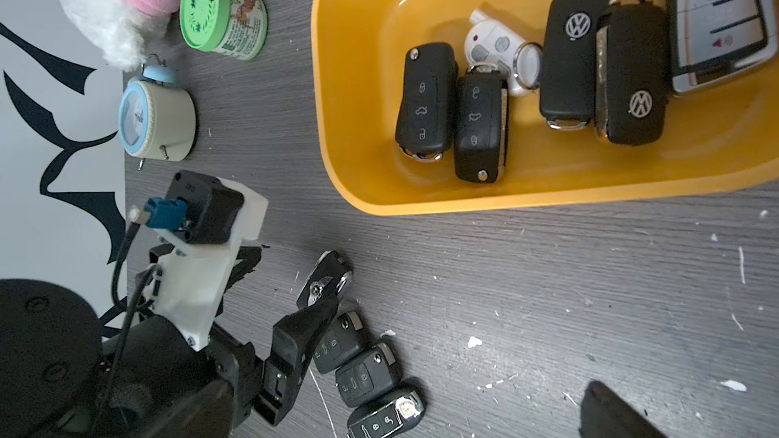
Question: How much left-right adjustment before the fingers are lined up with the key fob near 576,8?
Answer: Right by 8.5 cm

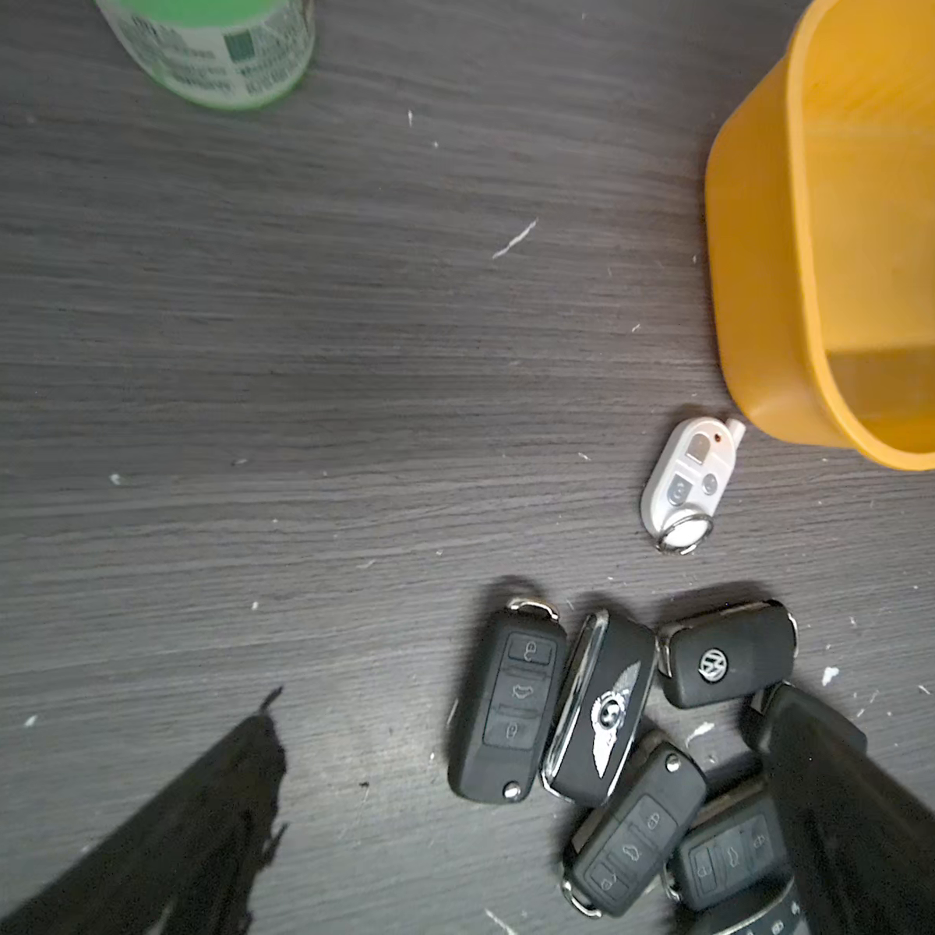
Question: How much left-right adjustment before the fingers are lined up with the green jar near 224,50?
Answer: Left by 8.6 cm

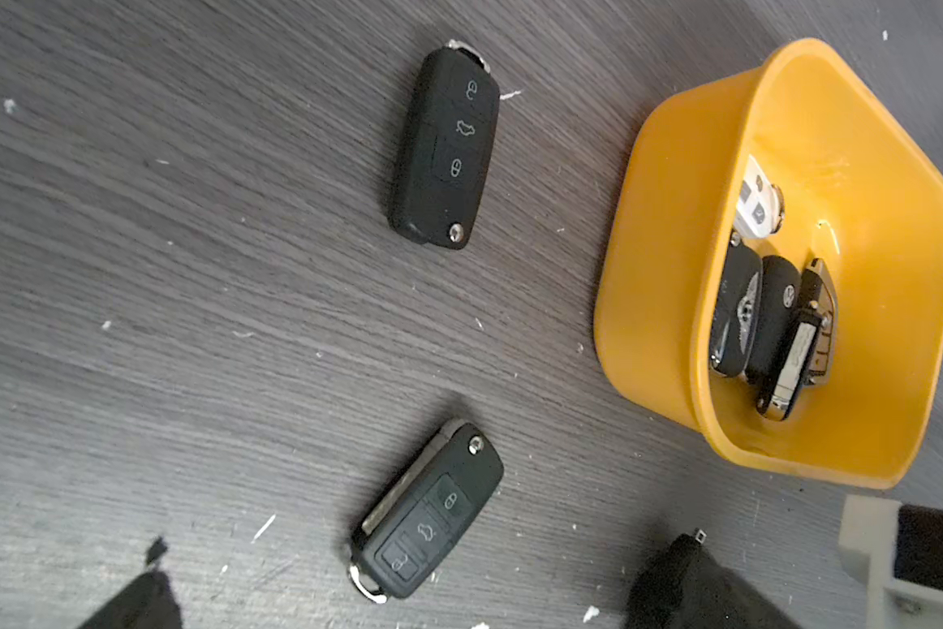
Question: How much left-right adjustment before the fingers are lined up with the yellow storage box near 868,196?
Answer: Right by 26.0 cm

